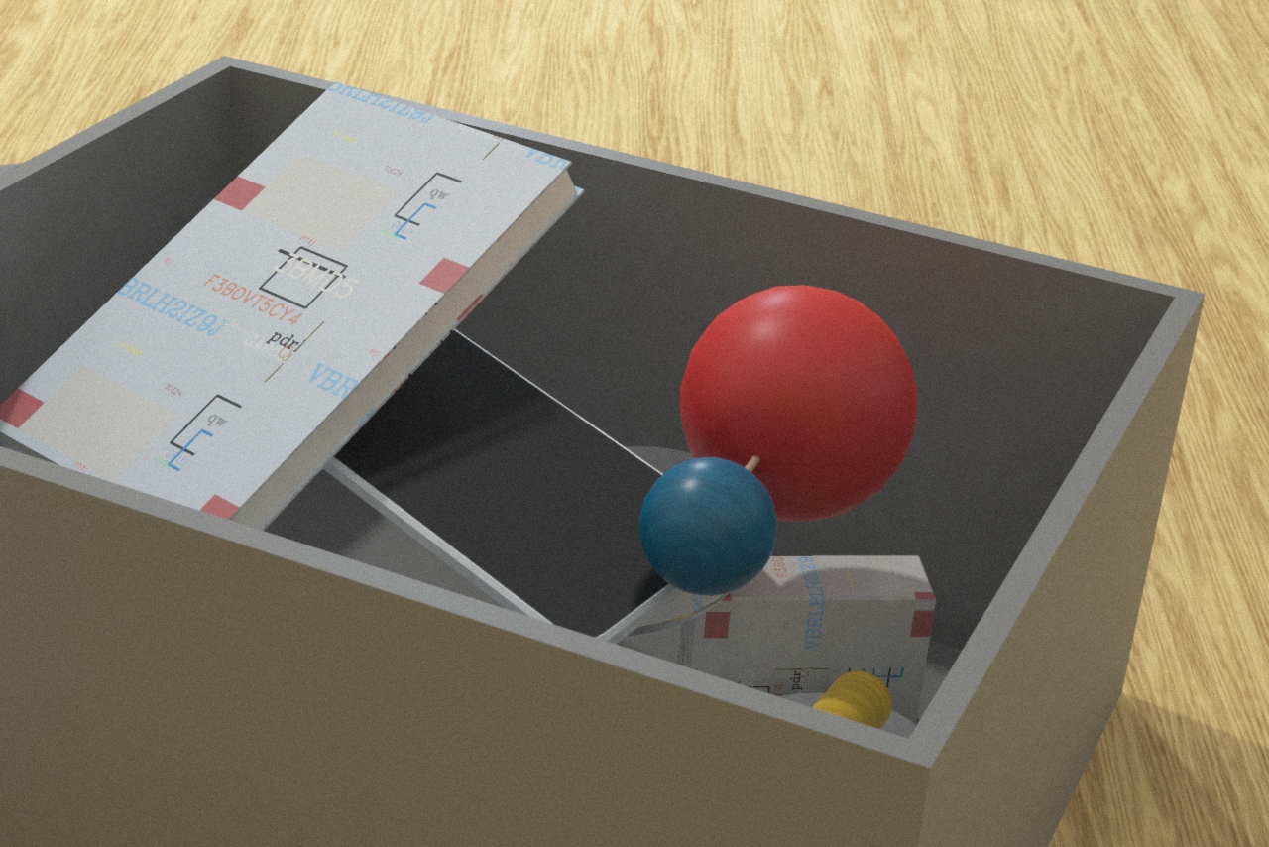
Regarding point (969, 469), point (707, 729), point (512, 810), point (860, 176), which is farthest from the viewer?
point (860, 176)

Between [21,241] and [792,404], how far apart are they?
11.49 inches

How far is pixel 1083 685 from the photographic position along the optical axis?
77.4 centimetres

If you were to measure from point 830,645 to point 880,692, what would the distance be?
38mm

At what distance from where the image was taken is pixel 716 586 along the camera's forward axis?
0.704 m

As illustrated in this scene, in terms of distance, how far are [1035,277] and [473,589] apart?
25.4cm

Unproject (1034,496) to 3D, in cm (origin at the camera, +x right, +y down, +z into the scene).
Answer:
(14.7, 2.7, 85.2)

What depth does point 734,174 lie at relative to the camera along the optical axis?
50.73 inches

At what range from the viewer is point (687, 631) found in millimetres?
814

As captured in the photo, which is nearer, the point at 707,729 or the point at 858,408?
the point at 707,729

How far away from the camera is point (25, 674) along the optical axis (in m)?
0.684

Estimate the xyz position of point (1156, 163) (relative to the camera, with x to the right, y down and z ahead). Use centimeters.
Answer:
(30.3, -15.1, 134.2)

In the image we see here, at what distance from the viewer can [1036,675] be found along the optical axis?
67.4 cm

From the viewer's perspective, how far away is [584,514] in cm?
74.6

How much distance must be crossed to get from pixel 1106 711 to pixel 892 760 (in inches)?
12.38

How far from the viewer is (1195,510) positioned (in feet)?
3.292

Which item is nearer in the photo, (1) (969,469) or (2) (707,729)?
(2) (707,729)
